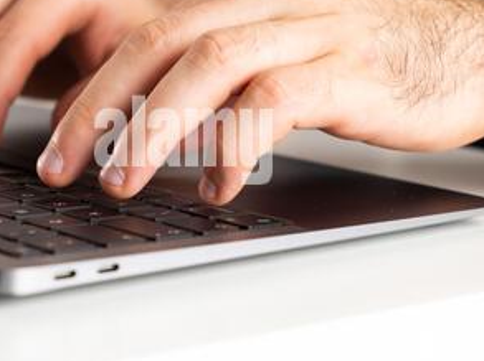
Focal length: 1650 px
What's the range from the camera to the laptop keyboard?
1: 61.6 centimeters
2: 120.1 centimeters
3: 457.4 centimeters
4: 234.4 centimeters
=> 1
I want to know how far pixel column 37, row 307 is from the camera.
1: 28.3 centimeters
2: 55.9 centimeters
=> 2
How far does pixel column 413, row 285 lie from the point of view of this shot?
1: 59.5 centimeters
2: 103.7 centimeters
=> 1
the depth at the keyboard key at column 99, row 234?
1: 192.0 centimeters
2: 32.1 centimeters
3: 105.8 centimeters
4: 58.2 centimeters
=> 4
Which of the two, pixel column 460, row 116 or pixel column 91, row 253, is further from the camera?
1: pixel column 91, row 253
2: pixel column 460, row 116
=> 2
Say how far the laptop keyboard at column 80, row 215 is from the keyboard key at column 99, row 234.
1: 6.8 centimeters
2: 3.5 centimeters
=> 2
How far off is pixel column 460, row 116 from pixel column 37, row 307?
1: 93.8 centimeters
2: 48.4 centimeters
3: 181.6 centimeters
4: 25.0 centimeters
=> 4
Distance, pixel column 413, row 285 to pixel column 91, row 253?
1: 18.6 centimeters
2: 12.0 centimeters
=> 2
